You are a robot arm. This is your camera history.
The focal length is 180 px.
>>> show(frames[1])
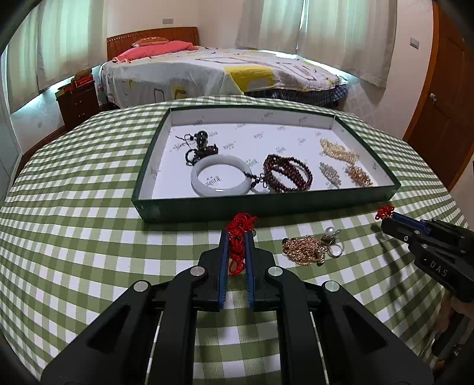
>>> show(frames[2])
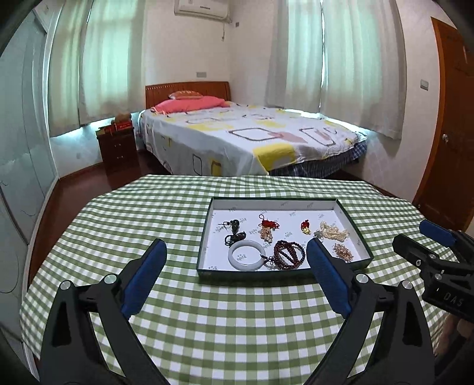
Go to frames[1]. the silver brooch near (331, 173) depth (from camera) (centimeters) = 22.6
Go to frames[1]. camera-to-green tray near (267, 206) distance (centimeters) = 16.3
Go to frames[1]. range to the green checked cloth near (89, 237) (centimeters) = 13.9
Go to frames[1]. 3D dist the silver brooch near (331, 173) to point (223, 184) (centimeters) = 14.5
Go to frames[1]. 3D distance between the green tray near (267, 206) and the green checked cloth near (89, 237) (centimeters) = 18.6
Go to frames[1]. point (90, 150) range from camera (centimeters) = 24.5
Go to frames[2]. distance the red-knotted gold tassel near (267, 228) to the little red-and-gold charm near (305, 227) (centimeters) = 8.9
